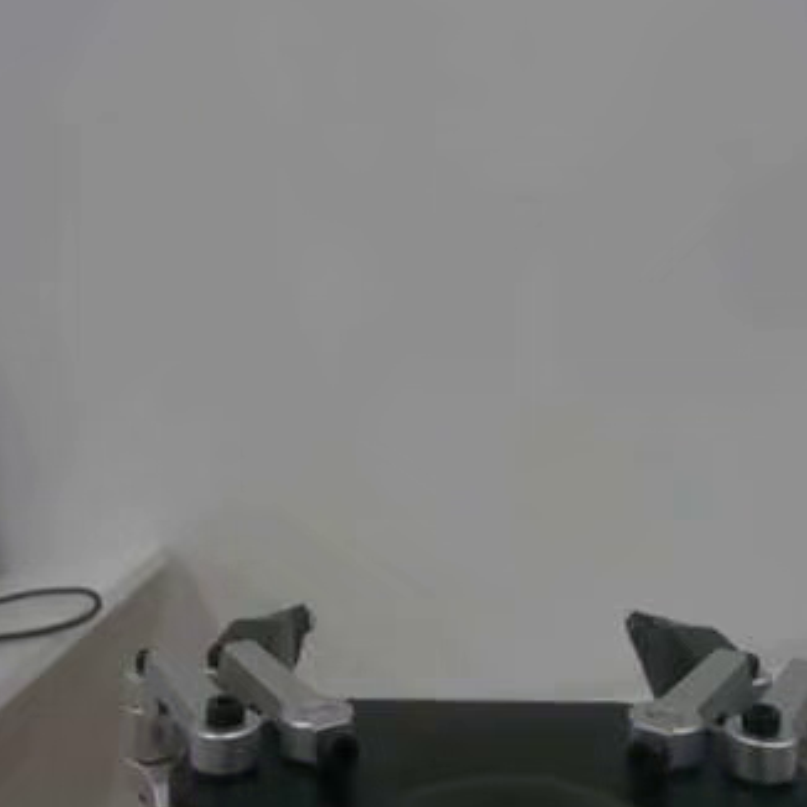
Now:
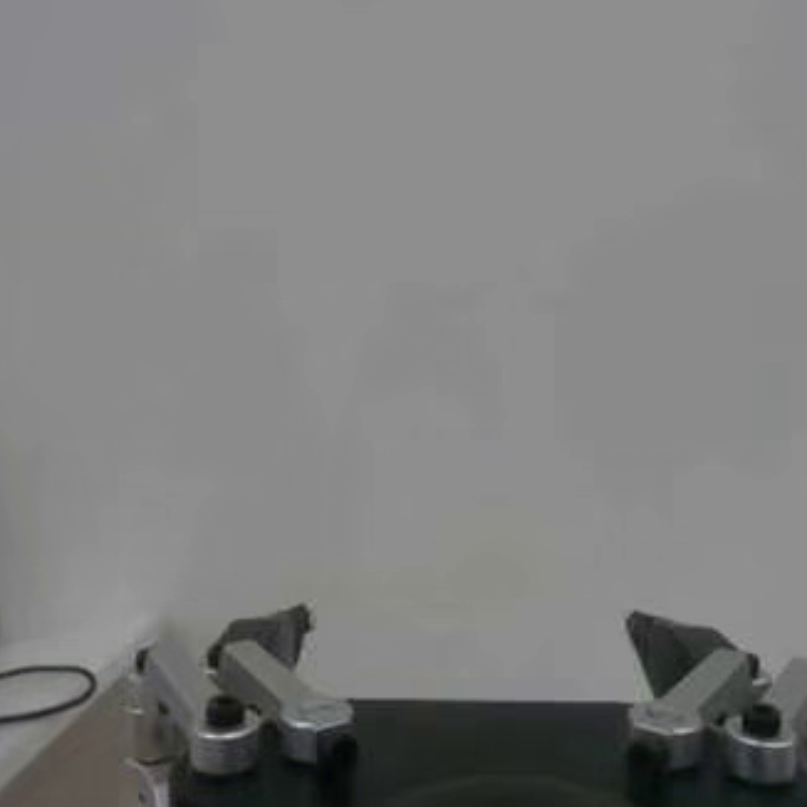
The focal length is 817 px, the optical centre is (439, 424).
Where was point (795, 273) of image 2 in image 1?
[800, 195]
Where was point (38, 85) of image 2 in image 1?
[26, 4]
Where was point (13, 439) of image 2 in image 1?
[13, 369]
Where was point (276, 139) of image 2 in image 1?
[270, 59]
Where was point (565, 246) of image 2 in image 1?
[566, 168]
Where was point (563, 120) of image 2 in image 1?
[564, 36]
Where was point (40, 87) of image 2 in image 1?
[29, 7]
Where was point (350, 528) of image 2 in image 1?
[350, 456]
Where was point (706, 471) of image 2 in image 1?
[707, 397]
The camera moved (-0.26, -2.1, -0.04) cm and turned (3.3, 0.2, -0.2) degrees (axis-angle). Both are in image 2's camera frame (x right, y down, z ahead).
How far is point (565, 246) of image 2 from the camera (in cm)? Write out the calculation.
Same point in image 1: (566, 168)
Lens distortion: small
Without the rotation = (566, 168) rotated by (-3.3, -0.2, 0.2) degrees = (562, 219)
Parallax in y = 219 - 246 = -27 px
Pixels from centre = 219 - 424 = -205 px
Depth = (focal length · move down - pixels from centre · move ahead) / parallax = (817 · (-2.1) - (-205) · (-0.04)) / (-27) = (-1715.7 - 8.2) / (-27) = -1723.9 / (-27) = 63.8 cm
